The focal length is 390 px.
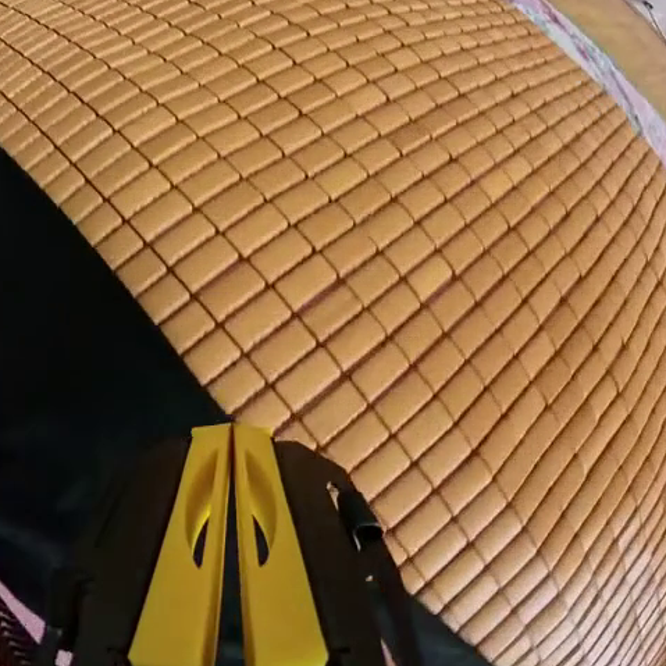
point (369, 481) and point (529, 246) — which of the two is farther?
point (529, 246)

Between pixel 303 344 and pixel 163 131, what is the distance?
194 mm

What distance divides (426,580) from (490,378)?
0.15m

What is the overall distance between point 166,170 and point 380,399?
0.21 metres

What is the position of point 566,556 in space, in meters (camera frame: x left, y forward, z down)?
(-0.204, 0.263, 0.163)

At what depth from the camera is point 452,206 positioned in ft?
1.02

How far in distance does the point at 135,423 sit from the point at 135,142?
20.7cm

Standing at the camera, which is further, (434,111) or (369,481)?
(434,111)

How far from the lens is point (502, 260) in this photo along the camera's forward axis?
31.4 cm

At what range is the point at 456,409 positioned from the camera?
26.6cm

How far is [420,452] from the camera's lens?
9.88 inches

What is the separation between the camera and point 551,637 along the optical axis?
0.24 meters

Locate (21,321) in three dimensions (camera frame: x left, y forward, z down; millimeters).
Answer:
(200, 203, -18)

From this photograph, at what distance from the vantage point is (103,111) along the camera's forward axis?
25.6 centimetres

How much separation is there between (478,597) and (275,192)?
12.67 inches

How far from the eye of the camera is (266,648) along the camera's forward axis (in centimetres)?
5.0

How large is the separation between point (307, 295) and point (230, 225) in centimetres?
7.0

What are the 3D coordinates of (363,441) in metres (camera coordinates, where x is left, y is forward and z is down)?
(-0.021, 0.243, 0.067)

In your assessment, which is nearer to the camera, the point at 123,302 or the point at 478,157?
the point at 123,302

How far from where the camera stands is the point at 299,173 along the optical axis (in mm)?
281

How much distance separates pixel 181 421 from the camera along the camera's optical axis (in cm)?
21.7
